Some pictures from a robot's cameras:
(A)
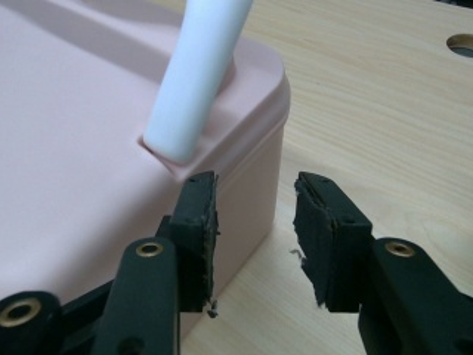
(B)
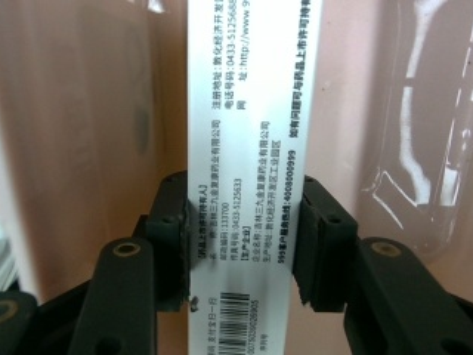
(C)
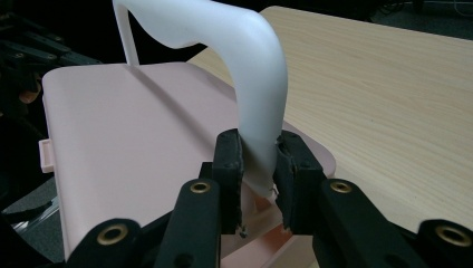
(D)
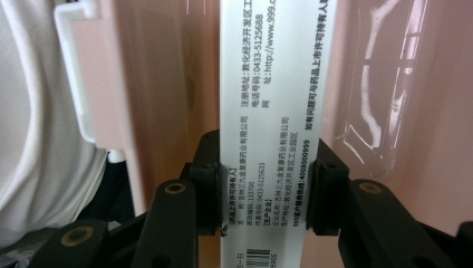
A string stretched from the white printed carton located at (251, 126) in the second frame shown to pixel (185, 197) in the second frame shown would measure 3cm.
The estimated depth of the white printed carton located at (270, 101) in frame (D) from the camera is 7cm.
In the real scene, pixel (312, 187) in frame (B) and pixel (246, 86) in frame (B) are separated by 4cm, point to point.
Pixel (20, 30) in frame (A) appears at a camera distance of 17cm.
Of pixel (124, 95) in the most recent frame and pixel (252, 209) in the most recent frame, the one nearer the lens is pixel (124, 95) in the most recent frame.
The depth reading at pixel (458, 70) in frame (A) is 36cm.
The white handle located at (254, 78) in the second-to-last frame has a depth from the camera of 8cm.
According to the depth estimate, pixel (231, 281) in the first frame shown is 24cm from the camera.
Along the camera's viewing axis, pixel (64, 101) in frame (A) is 14cm out.
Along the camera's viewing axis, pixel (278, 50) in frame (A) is 40cm out.
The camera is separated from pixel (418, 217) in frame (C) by 26cm.
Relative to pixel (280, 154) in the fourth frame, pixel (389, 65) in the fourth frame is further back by 9cm.
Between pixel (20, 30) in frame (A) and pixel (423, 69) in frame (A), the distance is 38cm.
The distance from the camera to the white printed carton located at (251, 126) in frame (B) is 8cm.
